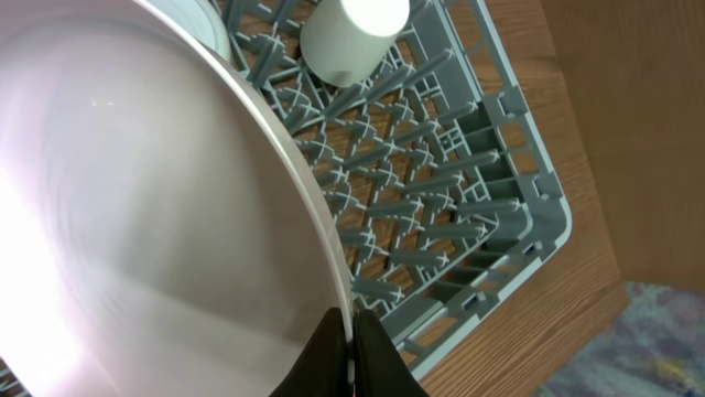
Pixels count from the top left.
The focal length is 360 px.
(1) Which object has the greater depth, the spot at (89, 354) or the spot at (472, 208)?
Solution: the spot at (472, 208)
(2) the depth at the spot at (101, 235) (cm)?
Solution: around 12.9 centimeters
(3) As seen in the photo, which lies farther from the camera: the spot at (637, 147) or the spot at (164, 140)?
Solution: the spot at (637, 147)
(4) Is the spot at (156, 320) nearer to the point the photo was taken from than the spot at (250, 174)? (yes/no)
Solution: no
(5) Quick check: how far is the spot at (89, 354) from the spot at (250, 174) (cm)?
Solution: around 10.1 centimeters
